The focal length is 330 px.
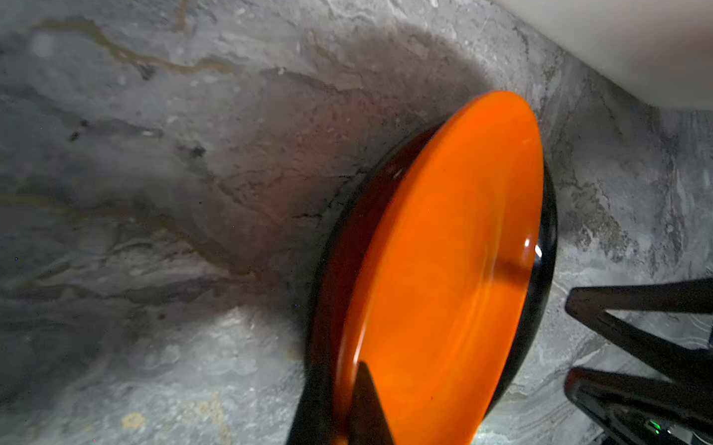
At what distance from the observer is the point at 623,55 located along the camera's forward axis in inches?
6.47

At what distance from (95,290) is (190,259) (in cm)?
2.5

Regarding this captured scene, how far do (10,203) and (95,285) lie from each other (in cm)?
2.7

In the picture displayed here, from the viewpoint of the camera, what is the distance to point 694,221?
1.290ft

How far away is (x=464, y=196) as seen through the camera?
0.144m

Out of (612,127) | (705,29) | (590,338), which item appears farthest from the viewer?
(590,338)

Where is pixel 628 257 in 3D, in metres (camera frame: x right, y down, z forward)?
(0.236, 0.026, 0.306)

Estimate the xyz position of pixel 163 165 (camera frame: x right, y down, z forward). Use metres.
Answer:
(-0.056, -0.016, 0.093)

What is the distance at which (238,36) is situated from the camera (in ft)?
0.309

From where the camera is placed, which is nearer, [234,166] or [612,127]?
[234,166]

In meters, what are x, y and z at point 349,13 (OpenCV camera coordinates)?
(-0.003, -0.069, 0.111)

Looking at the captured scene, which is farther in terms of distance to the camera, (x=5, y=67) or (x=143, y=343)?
(x=143, y=343)

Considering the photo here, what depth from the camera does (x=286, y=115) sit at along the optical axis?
10.8cm

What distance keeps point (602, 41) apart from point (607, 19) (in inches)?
1.05

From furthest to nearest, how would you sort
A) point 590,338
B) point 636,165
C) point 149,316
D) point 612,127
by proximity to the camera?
point 590,338
point 636,165
point 612,127
point 149,316

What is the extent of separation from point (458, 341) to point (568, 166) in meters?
0.128

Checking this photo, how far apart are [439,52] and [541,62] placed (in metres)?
0.076

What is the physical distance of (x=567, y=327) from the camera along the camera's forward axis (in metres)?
0.270

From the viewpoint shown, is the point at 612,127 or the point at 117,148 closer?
the point at 117,148

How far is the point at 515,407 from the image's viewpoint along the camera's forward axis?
0.252 meters

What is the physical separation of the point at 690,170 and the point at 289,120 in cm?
43.6

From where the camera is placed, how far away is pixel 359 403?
7.8 cm

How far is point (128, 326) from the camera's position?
99 mm
